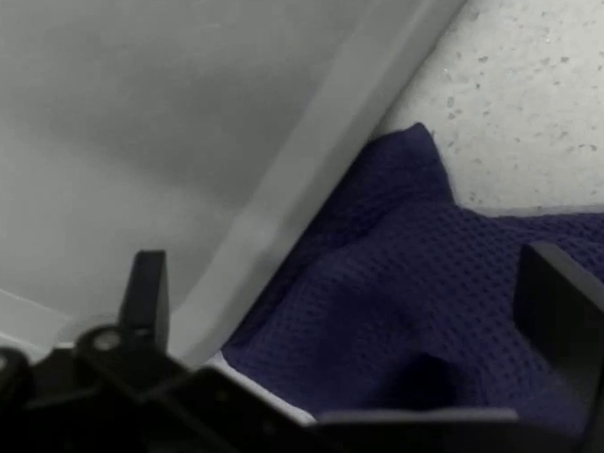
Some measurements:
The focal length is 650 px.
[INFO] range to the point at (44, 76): 8.6 inches
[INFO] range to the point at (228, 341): 10.8 inches
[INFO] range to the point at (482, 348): 9.2 inches
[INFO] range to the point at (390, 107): 8.8 inches
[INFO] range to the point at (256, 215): 9.9 inches
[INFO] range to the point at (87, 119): 9.0 inches
